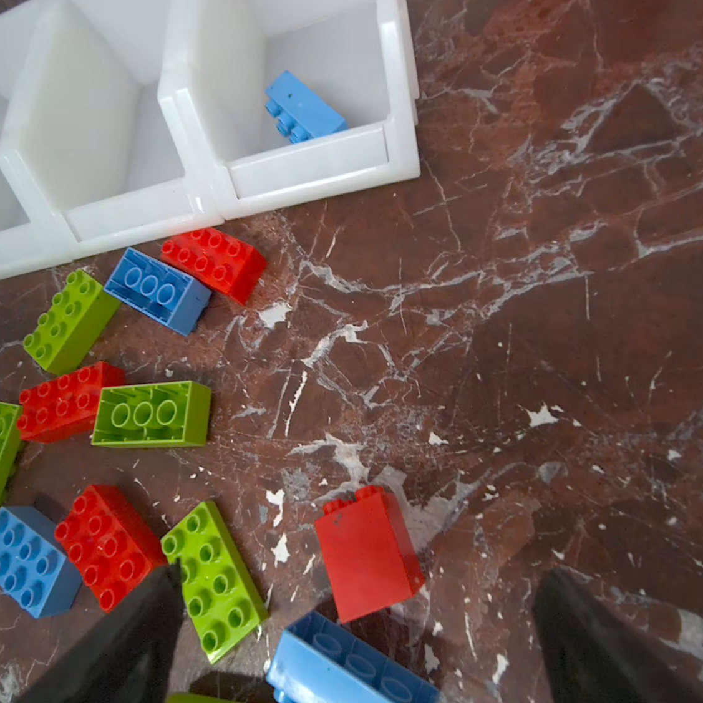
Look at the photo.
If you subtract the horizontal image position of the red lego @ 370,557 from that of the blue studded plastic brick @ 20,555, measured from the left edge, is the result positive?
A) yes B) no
B)
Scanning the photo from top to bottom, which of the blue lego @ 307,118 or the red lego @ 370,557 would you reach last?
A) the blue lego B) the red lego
B)
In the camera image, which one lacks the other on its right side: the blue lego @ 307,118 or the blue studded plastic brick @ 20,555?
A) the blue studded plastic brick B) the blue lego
B)
